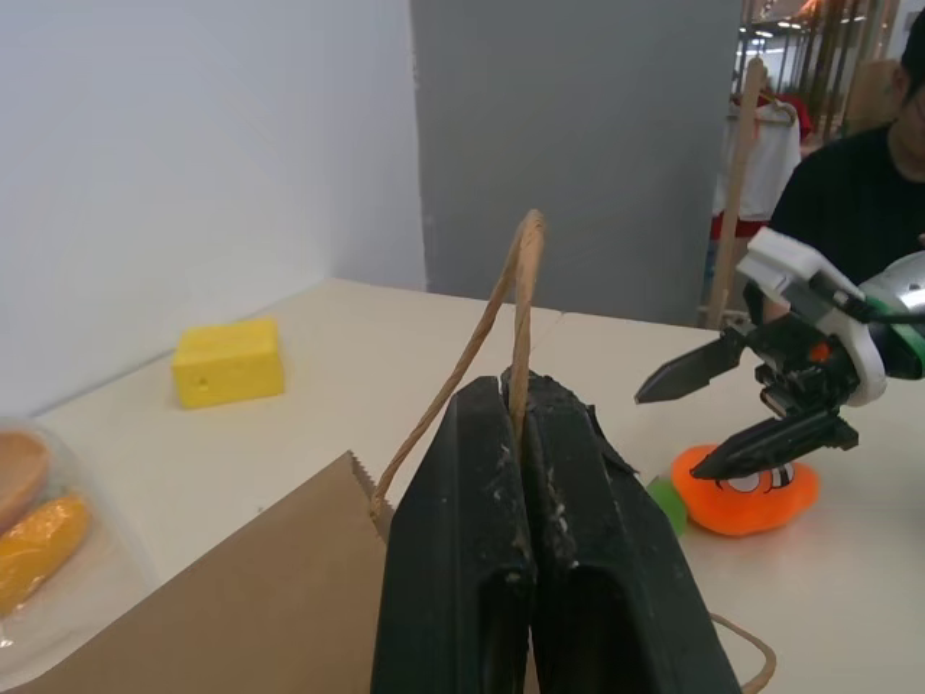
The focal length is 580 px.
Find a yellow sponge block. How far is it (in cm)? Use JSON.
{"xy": [223, 362], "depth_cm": 58.6}
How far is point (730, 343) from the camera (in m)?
0.349
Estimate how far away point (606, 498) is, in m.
0.063
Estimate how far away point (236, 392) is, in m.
0.592
